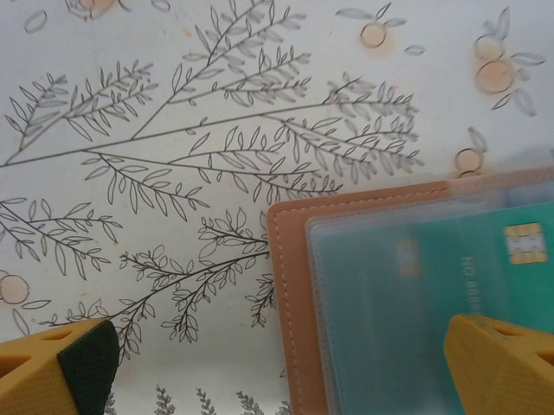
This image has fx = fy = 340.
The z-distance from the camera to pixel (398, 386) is 4.1in.
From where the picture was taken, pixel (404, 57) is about 4.4in away.
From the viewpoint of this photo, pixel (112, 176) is 4.3in away.
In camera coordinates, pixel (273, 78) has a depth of 4.3in.
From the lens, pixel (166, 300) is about 4.3in away.
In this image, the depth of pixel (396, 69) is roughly 4.4in.
